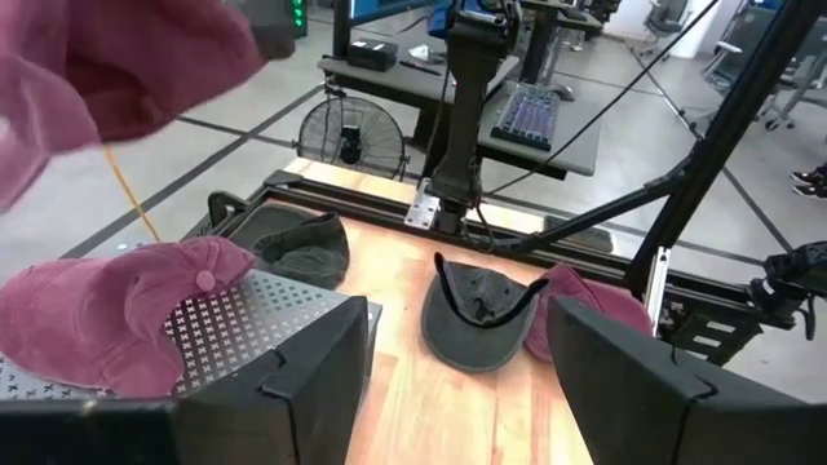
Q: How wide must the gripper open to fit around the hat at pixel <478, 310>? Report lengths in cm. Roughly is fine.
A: 15 cm
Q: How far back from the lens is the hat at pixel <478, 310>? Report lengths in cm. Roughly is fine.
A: 66 cm
